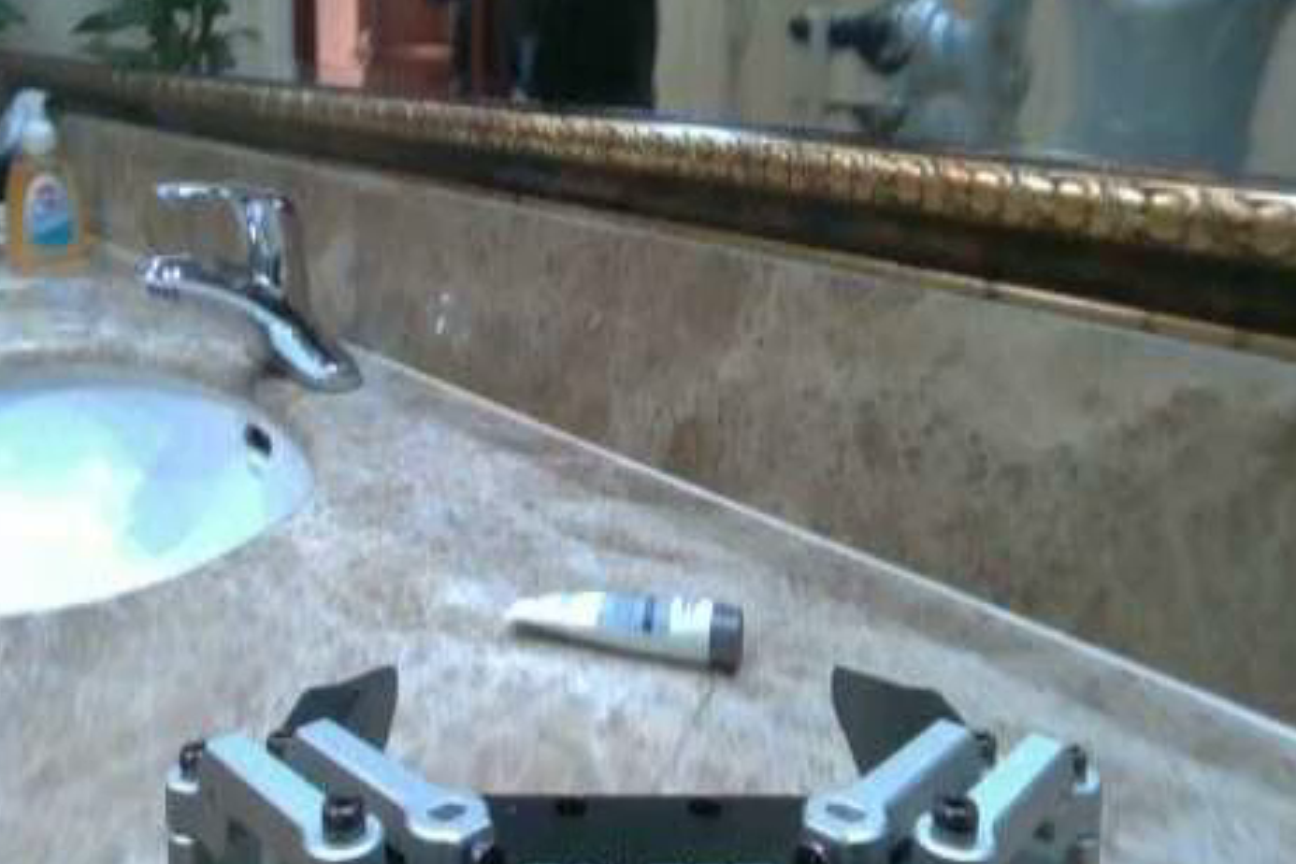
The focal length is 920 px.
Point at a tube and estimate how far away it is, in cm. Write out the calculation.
Pixel: (626, 626)
Edge pixels: (512, 606), (742, 639)
Apparent span = √((742 − 512)² + (639 − 606)²) = 232 px
Real span ≈ 11.6 cm
Distance from the camera = focal length × real span / apparent span = 920 × 11.6 / 232 = 46.0 cm
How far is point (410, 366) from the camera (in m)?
0.807
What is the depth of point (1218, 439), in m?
0.409
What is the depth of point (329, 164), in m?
0.860
